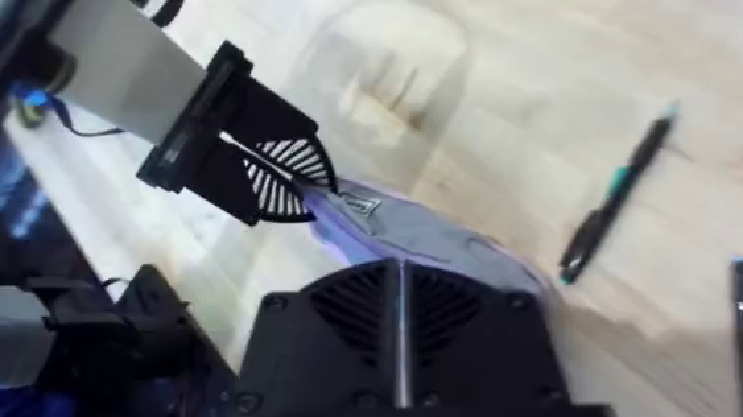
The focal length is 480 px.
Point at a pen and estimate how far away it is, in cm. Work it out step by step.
Pixel: (586, 242)
Opposite edges: (561, 279), (673, 103)
Size in pixels = sqrt((673 - 561)^2 + (279 - 103)^2) = 209 px
True size ≈ 14.5 cm
Depth = focal length * true size / size in pixels = 480 * 14.5 / 209 = 33.3 cm
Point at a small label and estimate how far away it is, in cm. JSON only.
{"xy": [363, 205], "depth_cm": 36.1}
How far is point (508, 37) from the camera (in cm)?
39.8
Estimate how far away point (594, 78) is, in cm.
36.2
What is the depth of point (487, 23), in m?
0.409
